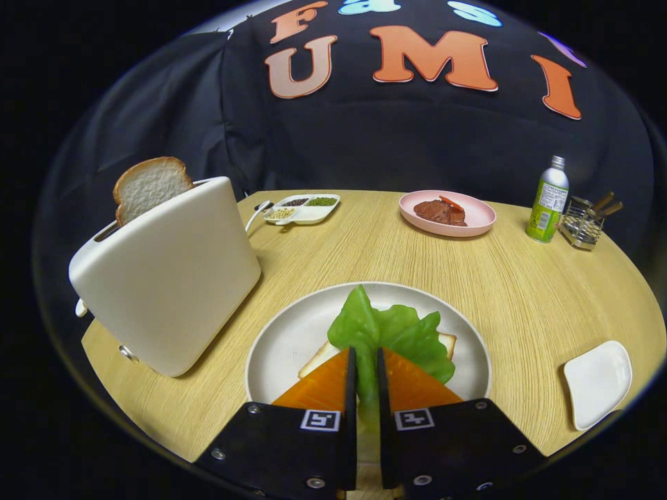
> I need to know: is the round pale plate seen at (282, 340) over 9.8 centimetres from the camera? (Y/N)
Y
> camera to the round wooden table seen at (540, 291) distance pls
21.8 centimetres
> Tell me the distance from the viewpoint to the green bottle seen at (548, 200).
27.3 centimetres
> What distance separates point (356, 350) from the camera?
13.4 centimetres
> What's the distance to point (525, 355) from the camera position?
14.8 centimetres
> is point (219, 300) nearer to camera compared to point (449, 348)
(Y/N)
N
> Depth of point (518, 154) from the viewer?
45.1 centimetres
